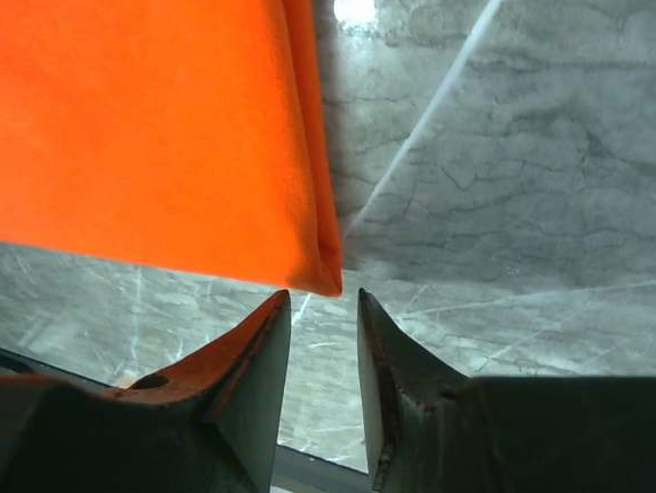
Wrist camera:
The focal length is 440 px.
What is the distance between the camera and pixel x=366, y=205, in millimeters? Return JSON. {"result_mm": 137}
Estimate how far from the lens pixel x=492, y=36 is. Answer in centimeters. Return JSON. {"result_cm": 9.1}
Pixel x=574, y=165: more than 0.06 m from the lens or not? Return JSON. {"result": true}
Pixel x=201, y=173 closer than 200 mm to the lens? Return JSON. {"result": true}
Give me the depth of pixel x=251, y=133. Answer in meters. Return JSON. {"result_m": 0.111}
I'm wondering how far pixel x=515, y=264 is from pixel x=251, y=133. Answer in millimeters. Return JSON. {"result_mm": 86}
